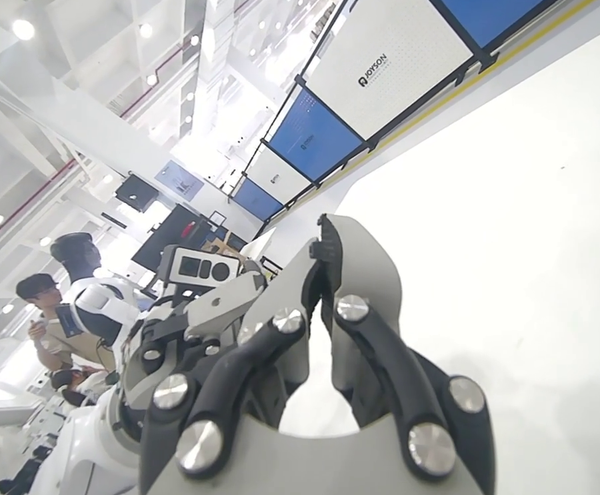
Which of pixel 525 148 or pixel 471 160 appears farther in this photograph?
pixel 471 160

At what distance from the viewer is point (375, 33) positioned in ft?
7.532

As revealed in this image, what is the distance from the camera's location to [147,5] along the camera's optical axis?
5.844m

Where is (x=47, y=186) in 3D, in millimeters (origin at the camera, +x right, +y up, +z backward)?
(-5128, 1265, -6599)

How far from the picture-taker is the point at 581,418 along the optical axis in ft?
0.518

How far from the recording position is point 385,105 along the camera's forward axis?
2.799m

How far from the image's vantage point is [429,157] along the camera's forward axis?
51.3cm

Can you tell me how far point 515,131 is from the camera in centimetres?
35.7

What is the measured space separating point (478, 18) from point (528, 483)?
104.06 inches

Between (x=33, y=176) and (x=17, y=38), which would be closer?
(x=17, y=38)

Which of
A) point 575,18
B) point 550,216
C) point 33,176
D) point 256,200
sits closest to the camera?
point 550,216

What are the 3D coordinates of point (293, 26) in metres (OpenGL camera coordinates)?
(-0.068, 4.959, -6.585)

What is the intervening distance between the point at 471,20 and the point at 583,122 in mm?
2346

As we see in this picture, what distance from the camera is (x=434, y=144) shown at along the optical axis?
0.529m

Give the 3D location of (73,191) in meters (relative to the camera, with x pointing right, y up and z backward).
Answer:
(-4.817, 1.229, -6.875)

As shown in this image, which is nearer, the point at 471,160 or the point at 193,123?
the point at 471,160

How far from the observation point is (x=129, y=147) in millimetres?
5463

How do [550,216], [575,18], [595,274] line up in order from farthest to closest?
1. [575,18]
2. [550,216]
3. [595,274]

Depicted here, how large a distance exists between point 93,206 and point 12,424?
4117 millimetres

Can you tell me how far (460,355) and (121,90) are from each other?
7957 millimetres

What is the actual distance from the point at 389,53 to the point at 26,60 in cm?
564.7

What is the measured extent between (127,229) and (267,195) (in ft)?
9.590

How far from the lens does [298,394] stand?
1.405 feet
